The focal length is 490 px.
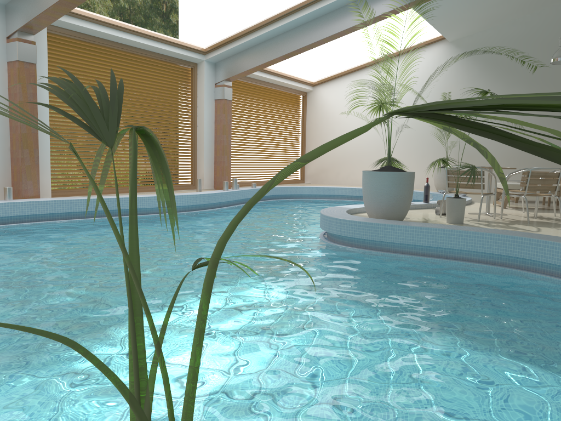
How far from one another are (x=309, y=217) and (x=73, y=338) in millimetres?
6334

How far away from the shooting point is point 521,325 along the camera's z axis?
10.2 feet

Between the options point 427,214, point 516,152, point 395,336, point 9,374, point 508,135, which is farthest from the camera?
point 516,152

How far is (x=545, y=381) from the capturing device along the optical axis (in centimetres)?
229

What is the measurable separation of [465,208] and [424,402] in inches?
274

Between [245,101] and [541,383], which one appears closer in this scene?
[541,383]

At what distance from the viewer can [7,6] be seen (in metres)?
7.50

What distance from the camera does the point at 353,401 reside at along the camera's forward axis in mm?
2067

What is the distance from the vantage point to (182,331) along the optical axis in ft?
9.38

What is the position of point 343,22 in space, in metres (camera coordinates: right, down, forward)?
(1.28, -3.83, 9.92)

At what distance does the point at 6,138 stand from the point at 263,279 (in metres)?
5.76

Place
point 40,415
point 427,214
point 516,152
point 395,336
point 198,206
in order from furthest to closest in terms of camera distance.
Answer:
1. point 516,152
2. point 198,206
3. point 427,214
4. point 395,336
5. point 40,415

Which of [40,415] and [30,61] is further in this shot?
[30,61]

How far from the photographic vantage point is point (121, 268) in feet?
14.6

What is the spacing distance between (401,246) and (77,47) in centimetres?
725

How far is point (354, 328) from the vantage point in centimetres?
298

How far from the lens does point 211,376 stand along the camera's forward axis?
7.45ft

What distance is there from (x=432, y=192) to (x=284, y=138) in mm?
5738

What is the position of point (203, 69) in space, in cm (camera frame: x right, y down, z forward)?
(-182, -333, 1148)

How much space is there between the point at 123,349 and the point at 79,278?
1.69 m

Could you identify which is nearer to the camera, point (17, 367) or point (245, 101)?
point (17, 367)

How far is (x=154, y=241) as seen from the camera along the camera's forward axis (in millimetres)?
5905

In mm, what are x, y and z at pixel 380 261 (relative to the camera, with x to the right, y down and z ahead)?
(1027, 526, 4989)
